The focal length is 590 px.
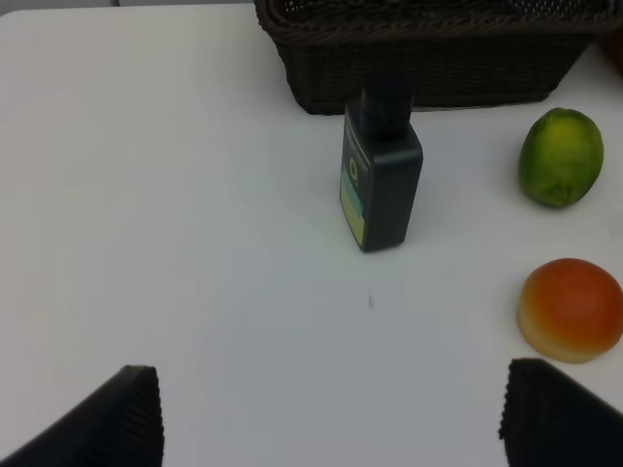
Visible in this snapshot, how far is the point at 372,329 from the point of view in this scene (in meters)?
0.399

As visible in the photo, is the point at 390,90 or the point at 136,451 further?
the point at 390,90

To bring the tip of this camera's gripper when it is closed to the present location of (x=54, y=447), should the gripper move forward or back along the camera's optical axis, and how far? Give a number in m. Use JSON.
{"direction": "back", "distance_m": 0.035}

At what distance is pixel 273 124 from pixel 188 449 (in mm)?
283

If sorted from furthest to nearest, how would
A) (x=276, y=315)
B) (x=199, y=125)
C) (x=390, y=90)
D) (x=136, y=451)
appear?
(x=199, y=125), (x=276, y=315), (x=390, y=90), (x=136, y=451)

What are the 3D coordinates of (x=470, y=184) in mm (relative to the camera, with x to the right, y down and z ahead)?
(125, -43, 480)

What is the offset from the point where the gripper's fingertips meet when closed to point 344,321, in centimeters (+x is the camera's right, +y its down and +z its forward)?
(1.5, 2.8, 27.8)

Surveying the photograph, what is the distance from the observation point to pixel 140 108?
0.526 metres

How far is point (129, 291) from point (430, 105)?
298mm

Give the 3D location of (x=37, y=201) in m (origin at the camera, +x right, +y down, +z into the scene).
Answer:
(-0.215, -0.027, 0.459)

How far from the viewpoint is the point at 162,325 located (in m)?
0.398

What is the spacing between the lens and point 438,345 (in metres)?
0.392

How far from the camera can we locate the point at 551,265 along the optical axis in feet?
1.250

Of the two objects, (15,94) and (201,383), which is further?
(15,94)

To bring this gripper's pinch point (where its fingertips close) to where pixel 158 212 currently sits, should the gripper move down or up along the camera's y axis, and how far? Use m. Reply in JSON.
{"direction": "up", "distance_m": 0.049}

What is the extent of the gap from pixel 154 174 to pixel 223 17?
0.729ft

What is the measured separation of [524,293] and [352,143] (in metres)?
0.147

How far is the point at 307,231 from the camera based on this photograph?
1.470ft

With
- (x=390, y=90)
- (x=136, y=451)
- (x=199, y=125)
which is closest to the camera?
(x=136, y=451)

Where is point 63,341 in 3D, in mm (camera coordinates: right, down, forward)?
(-165, 68, 389)

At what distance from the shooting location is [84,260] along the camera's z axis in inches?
16.84

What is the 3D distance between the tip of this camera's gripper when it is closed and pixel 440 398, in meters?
0.267

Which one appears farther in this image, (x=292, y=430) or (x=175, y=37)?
(x=175, y=37)

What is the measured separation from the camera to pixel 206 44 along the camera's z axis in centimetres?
58.3

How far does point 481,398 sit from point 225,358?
0.164 m

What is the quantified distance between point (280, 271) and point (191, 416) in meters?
0.117

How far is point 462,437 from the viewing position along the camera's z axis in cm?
35.7
